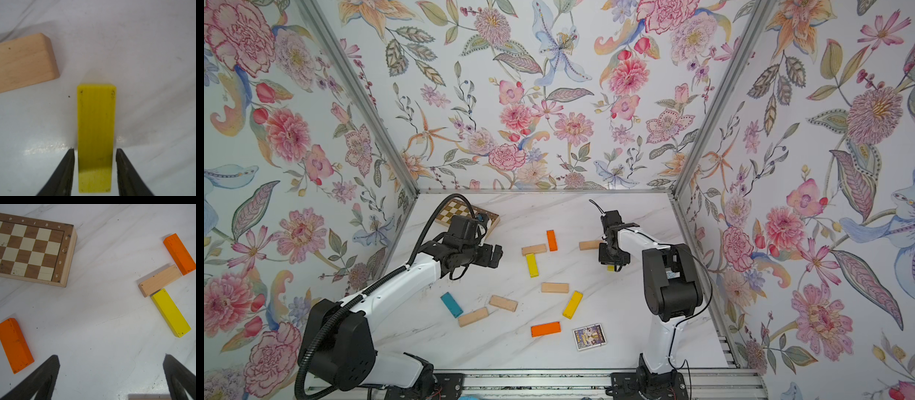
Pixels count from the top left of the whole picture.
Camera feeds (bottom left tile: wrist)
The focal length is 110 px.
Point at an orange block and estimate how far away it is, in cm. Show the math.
Location: (14, 345)
Endpoints: (4, 321), (24, 367)
Apparent size = √((24 − 4)² + (367 − 321)²) = 50 px
Actual size ≈ 8.8 cm
Distance from the camera = focal length × actual size / apparent size = 110 × 8.8 / 50 = 19.4 cm
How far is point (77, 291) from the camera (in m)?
0.232
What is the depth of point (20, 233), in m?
0.221
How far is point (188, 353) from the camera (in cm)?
21.5
